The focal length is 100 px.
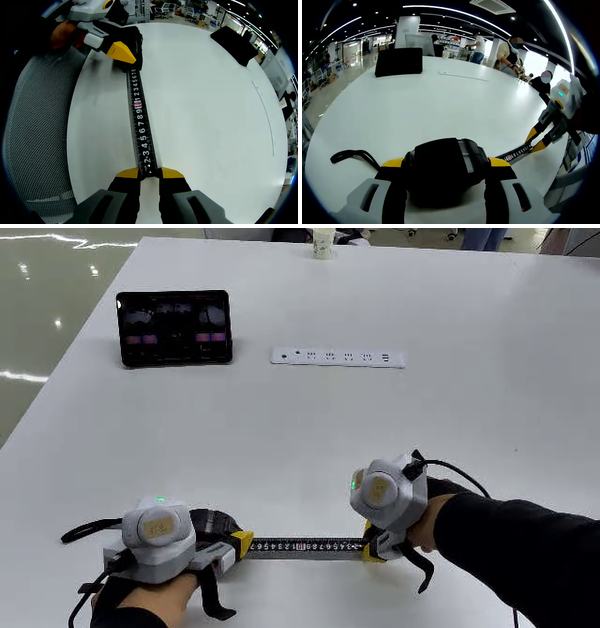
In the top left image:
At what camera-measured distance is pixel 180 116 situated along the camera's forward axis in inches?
6.00

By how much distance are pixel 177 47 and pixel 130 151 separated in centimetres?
28.7

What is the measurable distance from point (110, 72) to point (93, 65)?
0.076m

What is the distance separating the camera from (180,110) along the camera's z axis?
156mm

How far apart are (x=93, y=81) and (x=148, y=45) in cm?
17.4

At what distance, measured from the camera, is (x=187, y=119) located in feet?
0.494

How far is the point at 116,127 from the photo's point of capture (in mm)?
147

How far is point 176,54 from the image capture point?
0.206 metres

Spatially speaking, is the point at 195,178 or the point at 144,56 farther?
the point at 144,56

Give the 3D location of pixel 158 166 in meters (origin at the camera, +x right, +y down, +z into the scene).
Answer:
(0.012, 0.067, 0.128)

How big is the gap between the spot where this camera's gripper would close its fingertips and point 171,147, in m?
0.037

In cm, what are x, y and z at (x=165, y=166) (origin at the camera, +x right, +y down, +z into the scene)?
(2.3, 6.7, 12.8)

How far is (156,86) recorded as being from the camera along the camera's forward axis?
0.559ft

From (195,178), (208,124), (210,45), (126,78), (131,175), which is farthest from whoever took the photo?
(210,45)

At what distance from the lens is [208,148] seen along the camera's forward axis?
0.135 meters

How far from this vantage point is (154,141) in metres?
0.140

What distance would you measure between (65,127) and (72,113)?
0.033 metres

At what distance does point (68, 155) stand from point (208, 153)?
24.8 cm

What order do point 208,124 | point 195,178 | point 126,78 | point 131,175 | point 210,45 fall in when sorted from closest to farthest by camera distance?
point 131,175
point 195,178
point 208,124
point 126,78
point 210,45

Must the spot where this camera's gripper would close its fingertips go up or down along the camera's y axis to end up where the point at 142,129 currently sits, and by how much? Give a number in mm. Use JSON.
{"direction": "up", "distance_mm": 49}

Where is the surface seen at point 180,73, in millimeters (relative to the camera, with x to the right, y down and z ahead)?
(64, -93, 182)

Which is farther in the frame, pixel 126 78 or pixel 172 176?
pixel 126 78

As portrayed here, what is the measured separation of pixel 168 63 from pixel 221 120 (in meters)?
0.162

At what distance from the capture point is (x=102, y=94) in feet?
0.550

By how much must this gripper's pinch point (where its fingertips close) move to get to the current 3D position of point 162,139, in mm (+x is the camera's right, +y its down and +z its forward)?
(15, -32, 15)

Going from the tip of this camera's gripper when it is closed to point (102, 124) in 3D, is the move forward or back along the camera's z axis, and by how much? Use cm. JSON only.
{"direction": "forward", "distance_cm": 2.3}

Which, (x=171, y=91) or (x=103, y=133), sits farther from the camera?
(x=171, y=91)
